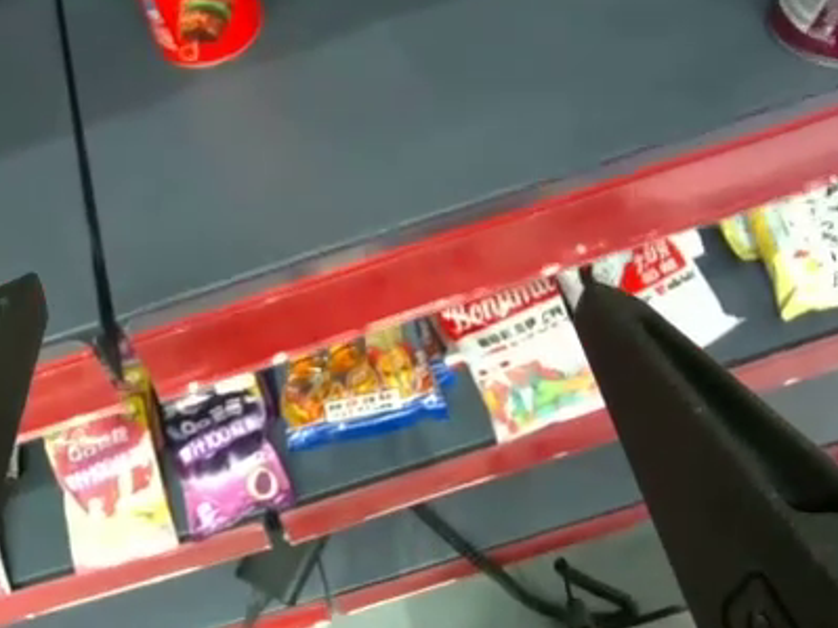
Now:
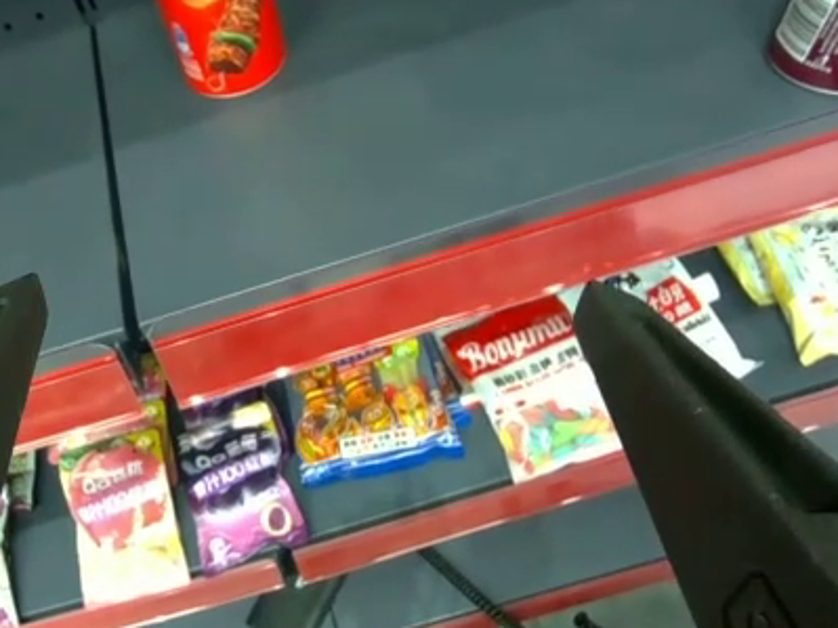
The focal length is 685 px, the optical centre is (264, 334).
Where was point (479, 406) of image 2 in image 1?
[464, 366]
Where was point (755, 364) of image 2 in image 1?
[737, 320]
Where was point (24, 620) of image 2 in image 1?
[15, 586]
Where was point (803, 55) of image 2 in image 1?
[806, 24]
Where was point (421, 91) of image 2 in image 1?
[405, 61]
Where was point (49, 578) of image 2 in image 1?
[38, 545]
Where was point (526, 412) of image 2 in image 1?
[510, 373]
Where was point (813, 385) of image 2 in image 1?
[794, 340]
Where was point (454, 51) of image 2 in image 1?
[441, 15]
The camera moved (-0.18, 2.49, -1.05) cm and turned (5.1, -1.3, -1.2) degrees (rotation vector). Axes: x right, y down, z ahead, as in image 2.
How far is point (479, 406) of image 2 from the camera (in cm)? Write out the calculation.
In image 1: (464, 366)
Lens distortion: small
Without the rotation = (464, 366) rotated by (-5.1, 1.3, 1.2) degrees = (481, 432)
Parallax in y = 432 − 406 = 26 px
Pixels from centre = 432 − 334 = 98 px
Depth = (focal length × move down − pixels from centre × move ahead) / parallax = (685 × 2.49 − 98 × (-1.05)) / 26 = (1705.65 − (-102.9)) / 26 = 1808.55 / 26 = 69.6 cm
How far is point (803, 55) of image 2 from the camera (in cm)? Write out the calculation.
In image 1: (806, 24)
Lens distortion: small
Without the rotation = (806, 24) rotated by (-5.1, 1.3, 1.2) degrees = (818, 101)
Parallax in y = 101 − 55 = 46 px
Pixels from centre = 101 − 334 = -233 px
Depth = (focal length × move down − pixels from centre × move ahead) / parallax = (685 × 2.49 − (-233) × (-1.05)) / 46 = (1705.65 − 244.65) / 46 = 1461 / 46 = 31.8 cm
